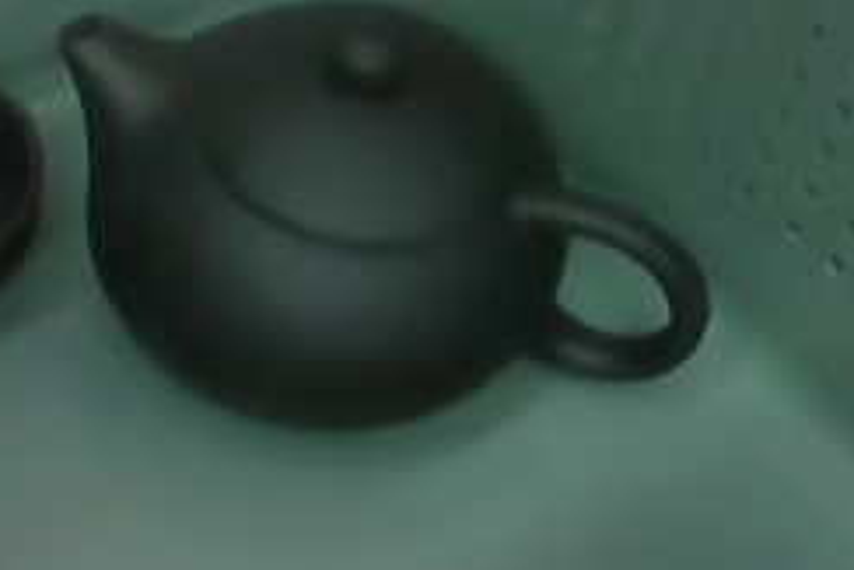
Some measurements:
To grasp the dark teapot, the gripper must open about 3.3 inches.
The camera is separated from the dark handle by 14.4 inches.
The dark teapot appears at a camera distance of 12.9 inches.
